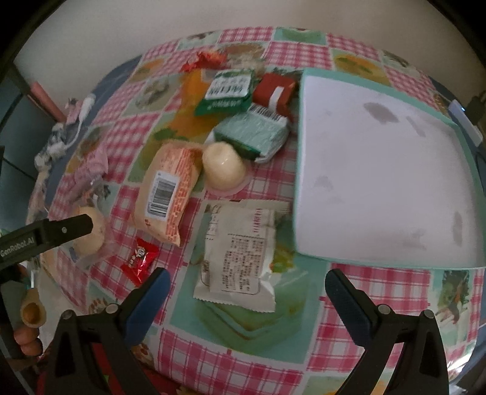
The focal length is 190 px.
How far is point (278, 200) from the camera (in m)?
0.16
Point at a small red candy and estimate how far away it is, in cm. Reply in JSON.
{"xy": [140, 257], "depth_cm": 14.3}
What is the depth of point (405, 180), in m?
0.14
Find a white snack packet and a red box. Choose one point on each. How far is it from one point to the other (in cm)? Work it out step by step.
White snack packet: pixel (239, 252), depth ≈ 13.0 cm
Red box: pixel (273, 91), depth ≈ 17.1 cm
Offset in the image plane ≈ 16.5 cm
Depth offset = 17.1 − 13.0 = 4.1 cm
Distance = √(offset in the image plane² + depth offset²) = √(16.5² + 4.1²) = 17.0 cm
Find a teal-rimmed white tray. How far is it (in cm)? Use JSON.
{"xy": [382, 179], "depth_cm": 14.6}
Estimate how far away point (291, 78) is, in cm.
17.9
